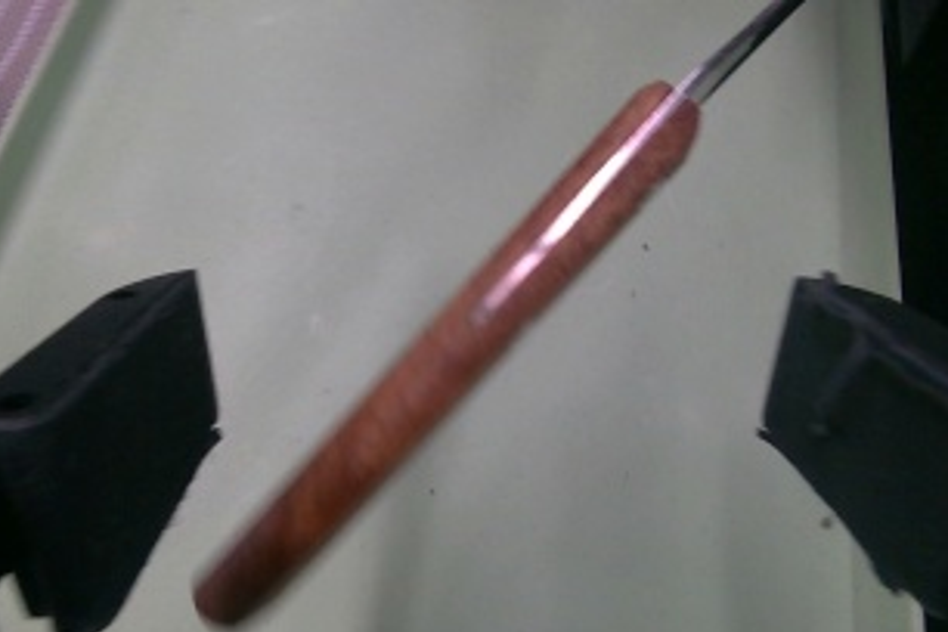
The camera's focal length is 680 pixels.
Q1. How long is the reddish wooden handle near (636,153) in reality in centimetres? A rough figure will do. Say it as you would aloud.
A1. Ten centimetres.

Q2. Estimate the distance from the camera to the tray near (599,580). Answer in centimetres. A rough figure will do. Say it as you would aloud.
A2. Seventeen centimetres.

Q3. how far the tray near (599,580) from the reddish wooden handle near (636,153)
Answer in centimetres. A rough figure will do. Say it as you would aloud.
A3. Eleven centimetres.

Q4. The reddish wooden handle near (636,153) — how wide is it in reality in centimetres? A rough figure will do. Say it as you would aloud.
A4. One centimetre.

